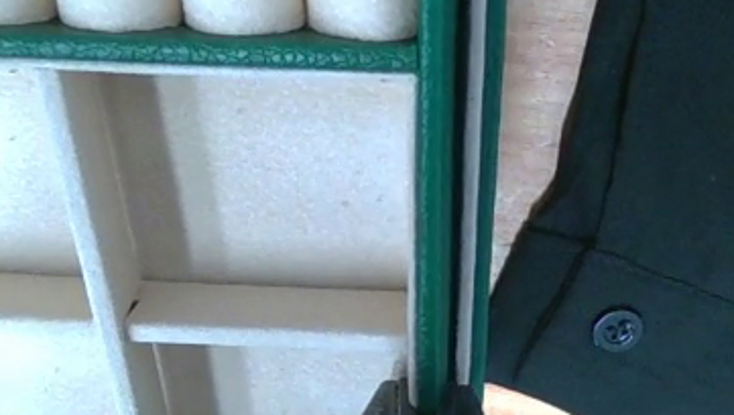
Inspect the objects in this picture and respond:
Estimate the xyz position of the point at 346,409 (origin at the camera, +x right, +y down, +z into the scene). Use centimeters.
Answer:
(-0.4, 4.2, 18.2)

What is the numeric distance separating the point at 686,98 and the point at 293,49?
3.76 inches

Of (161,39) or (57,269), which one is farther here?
(57,269)

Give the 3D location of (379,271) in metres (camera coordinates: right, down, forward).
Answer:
(0.003, 0.013, 0.172)

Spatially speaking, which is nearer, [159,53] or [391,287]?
[159,53]

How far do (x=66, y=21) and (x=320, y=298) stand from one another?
0.219 feet

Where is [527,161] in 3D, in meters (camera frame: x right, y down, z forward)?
(0.036, -0.010, 0.195)

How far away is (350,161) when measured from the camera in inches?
6.44

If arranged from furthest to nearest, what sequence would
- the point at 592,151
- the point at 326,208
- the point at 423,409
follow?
1. the point at 592,151
2. the point at 326,208
3. the point at 423,409

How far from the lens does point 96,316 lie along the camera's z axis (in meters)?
0.170

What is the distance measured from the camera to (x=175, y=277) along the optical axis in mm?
182

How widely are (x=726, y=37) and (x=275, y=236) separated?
10.1 cm

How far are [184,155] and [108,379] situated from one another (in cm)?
5.3

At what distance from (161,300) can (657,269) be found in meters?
0.111

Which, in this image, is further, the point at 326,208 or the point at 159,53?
the point at 326,208

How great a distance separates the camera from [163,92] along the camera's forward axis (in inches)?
6.51

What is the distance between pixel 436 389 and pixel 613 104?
0.088 m

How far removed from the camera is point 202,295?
17.7cm

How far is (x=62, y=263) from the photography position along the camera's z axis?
185mm

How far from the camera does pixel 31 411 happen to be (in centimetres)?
19.5

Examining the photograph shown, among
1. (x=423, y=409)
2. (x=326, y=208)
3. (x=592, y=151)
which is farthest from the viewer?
(x=592, y=151)

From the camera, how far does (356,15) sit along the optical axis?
0.415ft

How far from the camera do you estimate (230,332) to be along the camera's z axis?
0.547 feet
